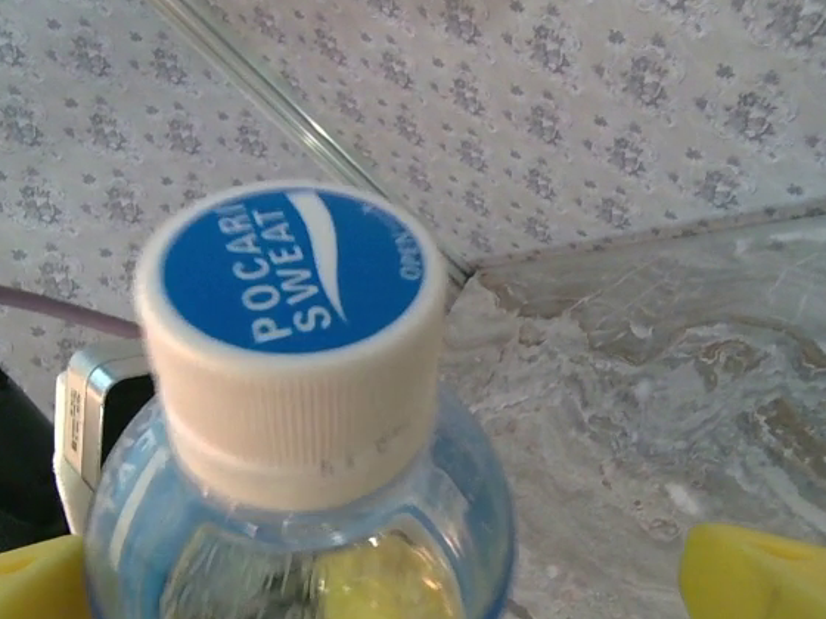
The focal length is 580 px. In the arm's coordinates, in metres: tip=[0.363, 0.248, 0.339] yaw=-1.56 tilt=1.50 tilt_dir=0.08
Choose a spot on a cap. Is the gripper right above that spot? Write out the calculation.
Cap: pixel (289, 301)
Going straight down, the gripper lands: below the image
Error right in the image ≈ 0.024 m
Error up in the image ≈ -0.004 m
Image right, in the arm's axes = (cos(yaw), sin(yaw)) = (cos(-1.56), sin(-1.56)) = (0.011, -1.000)
Image up, in the arm's axes = (-sin(yaw), cos(yaw)) = (1.000, 0.011)
Move = error right · image right + error up · image up = 0.024 · (0.011, -1.000) + (-0.004) · (1.000, 0.011) = (-0.004, -0.024) m
Target = tip + move = (0.363, 0.248) + (-0.004, -0.024) = (0.359, 0.224) m
Distance to move = √((-0.004)² + (-0.024)²) = 0.024 m
Lined up (within 0.02 m)? 0.024 ≥ 0.02, so no
